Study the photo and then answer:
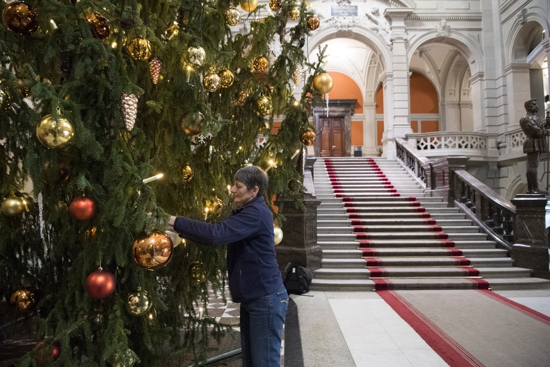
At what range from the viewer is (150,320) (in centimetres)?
229

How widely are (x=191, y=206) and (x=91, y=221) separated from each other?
2.75ft

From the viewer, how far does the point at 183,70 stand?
2.27 m

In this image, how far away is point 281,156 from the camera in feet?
10.2

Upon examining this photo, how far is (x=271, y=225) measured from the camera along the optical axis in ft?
7.25

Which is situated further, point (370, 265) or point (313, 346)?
point (370, 265)

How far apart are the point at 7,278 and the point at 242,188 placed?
5.42 ft

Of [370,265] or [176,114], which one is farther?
[370,265]

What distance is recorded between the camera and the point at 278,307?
6.90 feet

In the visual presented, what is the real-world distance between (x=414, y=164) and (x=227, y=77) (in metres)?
10.8

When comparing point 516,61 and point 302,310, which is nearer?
point 302,310

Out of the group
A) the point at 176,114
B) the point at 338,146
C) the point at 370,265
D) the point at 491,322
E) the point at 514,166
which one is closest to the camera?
the point at 176,114

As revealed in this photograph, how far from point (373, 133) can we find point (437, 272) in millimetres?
14242

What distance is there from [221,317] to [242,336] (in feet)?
8.68

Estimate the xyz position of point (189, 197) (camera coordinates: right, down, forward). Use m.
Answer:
(-0.59, 0.09, 2.76)

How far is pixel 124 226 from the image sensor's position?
1.88 m

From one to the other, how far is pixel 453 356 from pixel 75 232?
10.3 ft

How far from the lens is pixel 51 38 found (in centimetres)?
195

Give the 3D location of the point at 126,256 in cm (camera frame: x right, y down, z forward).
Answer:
(-77, 38, 207)

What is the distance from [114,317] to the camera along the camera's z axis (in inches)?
79.6

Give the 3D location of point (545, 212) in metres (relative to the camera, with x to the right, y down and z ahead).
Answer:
(4.49, 0.48, 6.64)

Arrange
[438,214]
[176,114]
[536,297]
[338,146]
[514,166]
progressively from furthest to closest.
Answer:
[338,146] > [514,166] > [438,214] > [536,297] > [176,114]

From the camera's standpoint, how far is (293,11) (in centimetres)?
308
